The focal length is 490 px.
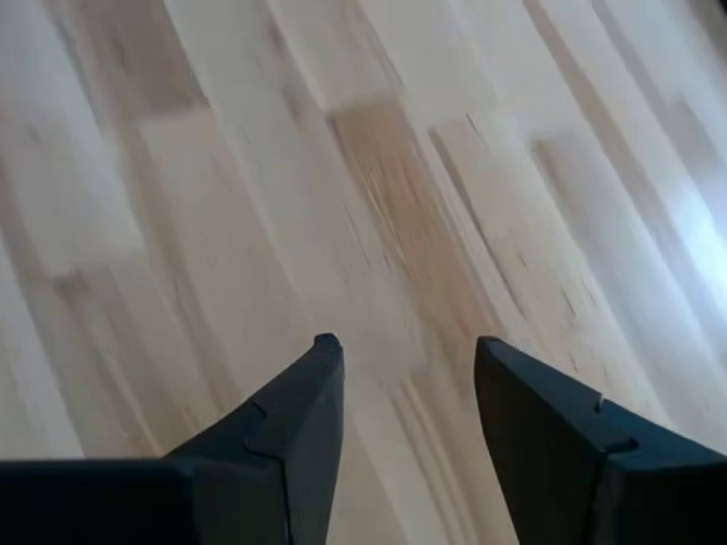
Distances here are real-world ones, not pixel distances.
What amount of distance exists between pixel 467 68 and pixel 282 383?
0.214 meters

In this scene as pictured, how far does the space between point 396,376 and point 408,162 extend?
96 millimetres

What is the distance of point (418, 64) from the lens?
238 millimetres

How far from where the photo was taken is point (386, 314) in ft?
0.670

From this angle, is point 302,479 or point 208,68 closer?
point 302,479

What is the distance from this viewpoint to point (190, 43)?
212 millimetres

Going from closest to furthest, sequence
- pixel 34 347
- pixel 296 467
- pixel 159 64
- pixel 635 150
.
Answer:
pixel 296 467, pixel 34 347, pixel 159 64, pixel 635 150

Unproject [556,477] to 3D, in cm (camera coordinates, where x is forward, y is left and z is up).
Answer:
(6.9, -2.8, -2.9)

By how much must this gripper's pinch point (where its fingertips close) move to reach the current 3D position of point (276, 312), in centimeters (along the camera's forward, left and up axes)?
(8.5, 4.6, 0.3)

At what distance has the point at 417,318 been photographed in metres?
0.207

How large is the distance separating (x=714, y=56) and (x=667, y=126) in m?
0.070

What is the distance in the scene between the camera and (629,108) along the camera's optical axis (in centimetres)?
26.4

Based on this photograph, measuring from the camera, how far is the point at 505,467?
3.45 inches

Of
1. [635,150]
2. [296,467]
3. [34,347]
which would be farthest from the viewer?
[635,150]

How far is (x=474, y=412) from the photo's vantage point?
203 millimetres

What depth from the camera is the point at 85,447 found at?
0.167m

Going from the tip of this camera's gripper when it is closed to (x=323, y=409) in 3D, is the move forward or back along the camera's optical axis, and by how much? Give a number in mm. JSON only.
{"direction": "back", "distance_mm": 33}

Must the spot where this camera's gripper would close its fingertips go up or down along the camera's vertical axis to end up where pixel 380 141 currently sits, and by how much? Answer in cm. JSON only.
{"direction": "up", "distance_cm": 7.8}

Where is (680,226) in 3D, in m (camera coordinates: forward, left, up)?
(0.253, -0.167, 0.024)

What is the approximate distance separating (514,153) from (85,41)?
19.5 centimetres

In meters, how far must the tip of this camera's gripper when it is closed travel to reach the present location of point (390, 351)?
0.093

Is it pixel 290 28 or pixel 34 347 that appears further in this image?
pixel 290 28

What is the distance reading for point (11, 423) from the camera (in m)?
0.164

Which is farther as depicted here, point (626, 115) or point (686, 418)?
point (626, 115)

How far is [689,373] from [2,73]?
326mm

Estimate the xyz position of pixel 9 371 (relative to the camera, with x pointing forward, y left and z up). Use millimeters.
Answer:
(167, 120, -34)
